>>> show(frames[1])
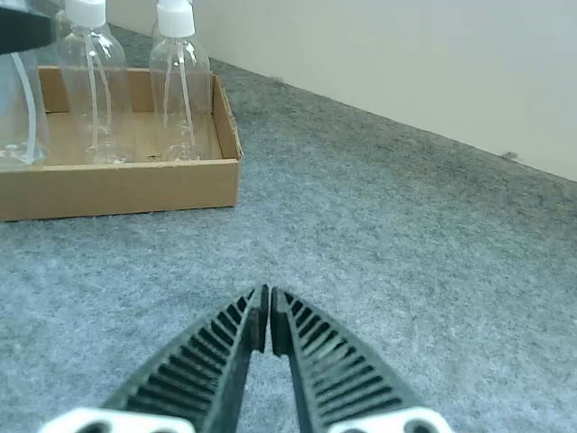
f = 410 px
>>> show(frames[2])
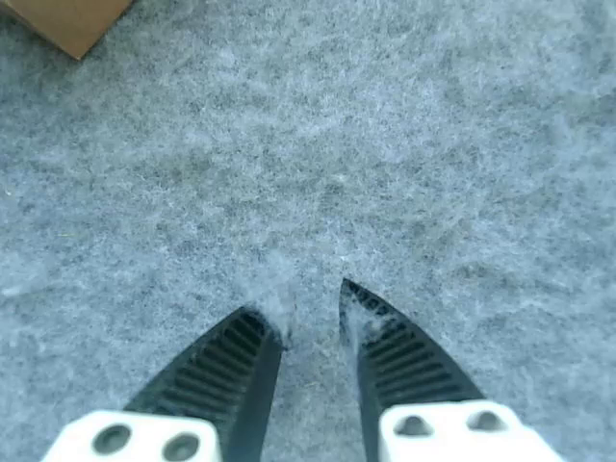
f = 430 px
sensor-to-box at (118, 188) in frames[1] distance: 26 cm
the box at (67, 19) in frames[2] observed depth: 13 cm
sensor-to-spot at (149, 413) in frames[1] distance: 8 cm
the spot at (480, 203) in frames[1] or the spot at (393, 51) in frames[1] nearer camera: the spot at (480, 203) in frames[1]
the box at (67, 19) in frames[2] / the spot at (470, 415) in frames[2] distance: 15 cm
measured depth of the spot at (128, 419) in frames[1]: 7 cm
